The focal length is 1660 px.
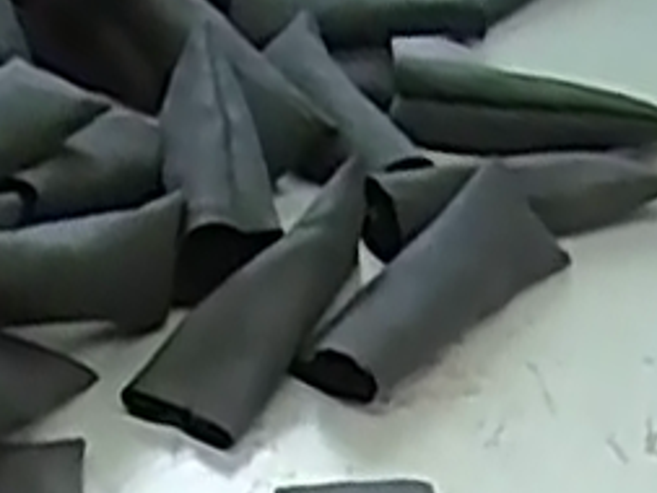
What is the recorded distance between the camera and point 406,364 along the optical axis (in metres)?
0.516

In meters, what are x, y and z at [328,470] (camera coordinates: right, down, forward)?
(0.000, 0.066, 0.484)

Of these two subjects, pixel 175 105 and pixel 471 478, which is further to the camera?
pixel 175 105

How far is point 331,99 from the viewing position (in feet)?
1.980

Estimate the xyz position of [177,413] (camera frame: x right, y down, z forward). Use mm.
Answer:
(-45, 50, 497)

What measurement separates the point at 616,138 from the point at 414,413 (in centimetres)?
15.2

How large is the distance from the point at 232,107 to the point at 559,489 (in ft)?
0.581

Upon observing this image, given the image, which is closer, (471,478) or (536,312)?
(471,478)

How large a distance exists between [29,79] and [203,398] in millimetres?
124

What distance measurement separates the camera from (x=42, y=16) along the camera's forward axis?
2.064 ft

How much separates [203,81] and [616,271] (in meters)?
0.156

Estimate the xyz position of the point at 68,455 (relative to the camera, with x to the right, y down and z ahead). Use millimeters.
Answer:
(-74, 60, 479)

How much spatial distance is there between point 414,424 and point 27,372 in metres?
0.116

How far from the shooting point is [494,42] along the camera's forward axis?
0.688m

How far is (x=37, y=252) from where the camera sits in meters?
0.484

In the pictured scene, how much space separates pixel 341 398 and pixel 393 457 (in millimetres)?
28

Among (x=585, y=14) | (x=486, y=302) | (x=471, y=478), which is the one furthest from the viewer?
(x=585, y=14)

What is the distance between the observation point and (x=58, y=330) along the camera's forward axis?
1.735 ft

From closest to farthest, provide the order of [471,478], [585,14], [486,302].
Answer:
[471,478] → [486,302] → [585,14]

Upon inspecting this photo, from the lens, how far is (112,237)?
1.655 feet

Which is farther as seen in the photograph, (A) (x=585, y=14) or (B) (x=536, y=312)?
(A) (x=585, y=14)

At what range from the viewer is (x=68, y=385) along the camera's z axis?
50.4 cm

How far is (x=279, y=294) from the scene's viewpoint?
512 millimetres
